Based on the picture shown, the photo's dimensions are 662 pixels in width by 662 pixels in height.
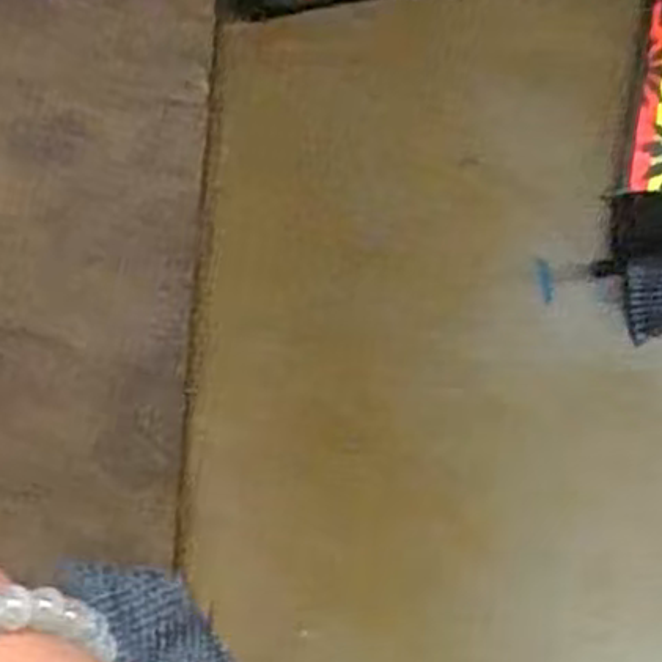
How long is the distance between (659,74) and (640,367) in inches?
4.39

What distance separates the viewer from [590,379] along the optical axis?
0.304 metres

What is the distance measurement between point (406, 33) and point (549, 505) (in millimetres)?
206

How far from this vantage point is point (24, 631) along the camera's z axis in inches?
8.67

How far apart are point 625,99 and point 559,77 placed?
0.028 metres

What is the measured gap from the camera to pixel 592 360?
309mm

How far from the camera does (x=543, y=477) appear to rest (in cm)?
29.0

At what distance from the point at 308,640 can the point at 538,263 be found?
0.131 meters

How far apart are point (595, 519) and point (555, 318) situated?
0.218ft

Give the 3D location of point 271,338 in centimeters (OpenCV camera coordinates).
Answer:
(-2.4, 0.3, 46.8)

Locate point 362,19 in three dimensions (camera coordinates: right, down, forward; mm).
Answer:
(12, -116, 418)

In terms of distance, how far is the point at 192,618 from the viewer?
0.270m

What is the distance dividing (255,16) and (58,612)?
265 mm

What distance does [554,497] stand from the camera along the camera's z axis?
11.28 inches

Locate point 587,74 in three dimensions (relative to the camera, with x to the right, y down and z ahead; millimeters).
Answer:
(87, -87, 371)

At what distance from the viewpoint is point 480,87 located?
1.283 feet

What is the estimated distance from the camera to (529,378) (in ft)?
1.014

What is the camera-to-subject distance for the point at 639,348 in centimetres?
30.6
